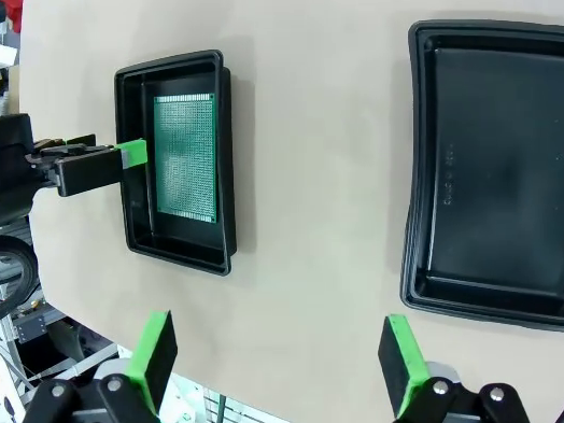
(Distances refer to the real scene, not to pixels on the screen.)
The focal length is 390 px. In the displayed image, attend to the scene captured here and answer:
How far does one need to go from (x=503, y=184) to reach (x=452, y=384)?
0.184 m

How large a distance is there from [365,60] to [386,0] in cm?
4.9

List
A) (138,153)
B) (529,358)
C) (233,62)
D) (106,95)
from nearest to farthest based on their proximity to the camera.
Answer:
1. (529,358)
2. (233,62)
3. (138,153)
4. (106,95)

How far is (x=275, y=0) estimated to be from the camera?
0.283 m

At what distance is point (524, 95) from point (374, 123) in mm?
111

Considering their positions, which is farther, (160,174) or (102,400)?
(160,174)

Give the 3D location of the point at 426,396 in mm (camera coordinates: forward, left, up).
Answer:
(89, -39, -49)

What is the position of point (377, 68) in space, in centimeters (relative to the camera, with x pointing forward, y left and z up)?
(25.9, -6.9, 10.3)

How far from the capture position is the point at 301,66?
285mm

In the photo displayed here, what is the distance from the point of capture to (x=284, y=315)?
1.127 ft

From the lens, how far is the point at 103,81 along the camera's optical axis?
0.399m

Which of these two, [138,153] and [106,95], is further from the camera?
[106,95]

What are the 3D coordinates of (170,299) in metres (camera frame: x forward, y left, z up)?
(0.415, 0.126, -0.100)

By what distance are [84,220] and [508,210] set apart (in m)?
0.484

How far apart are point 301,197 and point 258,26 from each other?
0.484 feet

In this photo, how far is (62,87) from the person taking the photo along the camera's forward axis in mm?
445

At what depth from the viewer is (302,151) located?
0.989ft

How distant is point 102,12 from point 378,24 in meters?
0.329

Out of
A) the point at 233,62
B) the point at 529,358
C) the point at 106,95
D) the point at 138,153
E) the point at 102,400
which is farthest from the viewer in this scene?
the point at 106,95

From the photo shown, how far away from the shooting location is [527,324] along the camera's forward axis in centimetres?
21.2

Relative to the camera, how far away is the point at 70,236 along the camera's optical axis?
501 mm

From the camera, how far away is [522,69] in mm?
208

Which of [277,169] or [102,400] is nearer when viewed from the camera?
[102,400]
